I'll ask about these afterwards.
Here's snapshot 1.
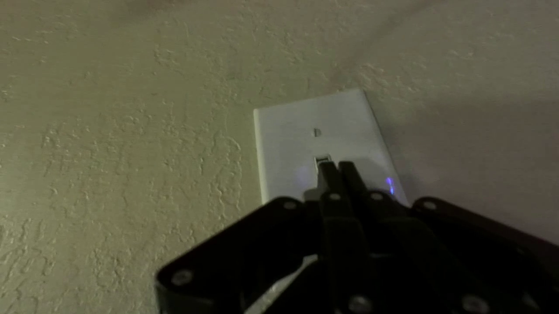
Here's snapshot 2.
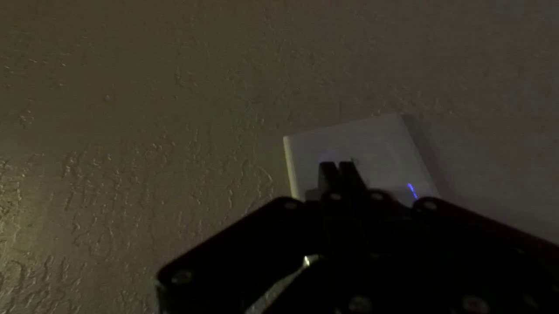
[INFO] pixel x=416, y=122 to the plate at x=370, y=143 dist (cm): 3.4
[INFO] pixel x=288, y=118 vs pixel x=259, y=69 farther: pixel x=259, y=69
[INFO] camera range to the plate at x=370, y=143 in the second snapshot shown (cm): 20.6
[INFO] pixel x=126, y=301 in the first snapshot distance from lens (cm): 17.4
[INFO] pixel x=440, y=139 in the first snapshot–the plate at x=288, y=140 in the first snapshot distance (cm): 9.5
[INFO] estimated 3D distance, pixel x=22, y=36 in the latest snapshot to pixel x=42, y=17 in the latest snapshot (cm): 3.8
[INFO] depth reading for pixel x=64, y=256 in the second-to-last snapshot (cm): 19.5
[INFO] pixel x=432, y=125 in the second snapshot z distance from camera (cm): 20.6
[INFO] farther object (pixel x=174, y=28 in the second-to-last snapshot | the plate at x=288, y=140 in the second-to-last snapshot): pixel x=174, y=28 in the second-to-last snapshot
